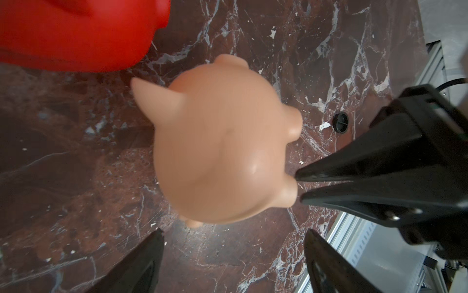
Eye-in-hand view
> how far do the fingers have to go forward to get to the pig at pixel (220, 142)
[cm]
about 2.1 centimeters
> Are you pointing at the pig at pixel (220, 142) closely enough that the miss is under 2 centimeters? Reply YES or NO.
NO
